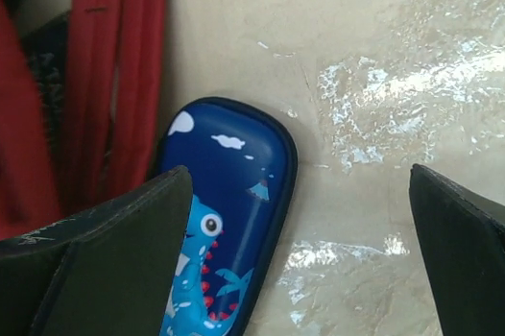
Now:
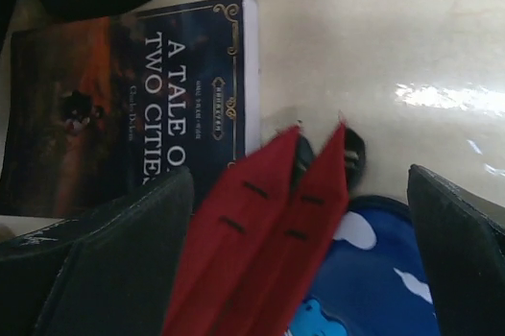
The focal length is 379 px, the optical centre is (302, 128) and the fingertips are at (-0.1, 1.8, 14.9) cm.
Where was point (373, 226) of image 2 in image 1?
[192, 115]
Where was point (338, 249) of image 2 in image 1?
[172, 138]
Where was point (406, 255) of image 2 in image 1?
[216, 126]
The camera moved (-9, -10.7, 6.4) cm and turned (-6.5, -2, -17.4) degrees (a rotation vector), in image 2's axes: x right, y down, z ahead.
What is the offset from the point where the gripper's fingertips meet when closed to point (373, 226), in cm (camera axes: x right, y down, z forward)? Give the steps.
Match in image 1: (192, 115)
Lens distortion: small
Corrected for the turn = (192, 115) rotated by (6.5, 2, 17.4) degrees = (220, 42)
Parallax in y = 42 - 226 = -184 px
Pixels from centre = 42 - 128 = -86 px
Depth = (focal length × move down - pixels from centre × move ahead) / parallax = (379 × (-10.7) - (-86) × 6.4) / (-184) = (-4055.3 - (-550.4)) / (-184) = -3504.9 / (-184) = 19.0 cm
Right of the camera = (x - centre x) × depth / focal length = (373 - 302) × 19.0 / 379 = 3.6 cm
Down from the camera = (y - centre y) × depth / focal length = (226 - 128) × 19.0 / 379 = 4.9 cm
Offset = (right, down, depth) - fingertips = (3.6, 4.9, 19.0) - (-0.1, 1.8, 14.9) = (3.7, 3.1, 4.1) cm
Between the fingers? no
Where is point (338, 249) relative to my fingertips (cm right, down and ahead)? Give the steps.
Match in image 1: (172, 138)
Lens distortion: small
Corrected for the turn = (172, 138) rotated by (6.5, 2, 17.4) degrees = (195, 58)
Parallax in y = 58 - 249 = -191 px
Pixels from centre = 58 - 128 = -70 px
Depth = (focal length × move down - pixels from centre × move ahead) / parallax = (379 × (-10.7) - (-70) × 6.4) / (-191) = (-4055.3 - (-448)) / (-191) = -3607.3 / (-191) = 18.9 cm
Right of the camera = (x - centre x) × depth / focal length = (338 - 302) × 18.9 / 379 = 1.8 cm
Down from the camera = (y - centre y) × depth / focal length = (249 - 128) × 18.9 / 379 = 6.0 cm
Offset = (right, down, depth) - fingertips = (1.8, 6.0, 18.9) - (-0.1, 1.8, 14.9) = (1.9, 4.2, 4.0) cm
Between the fingers? no
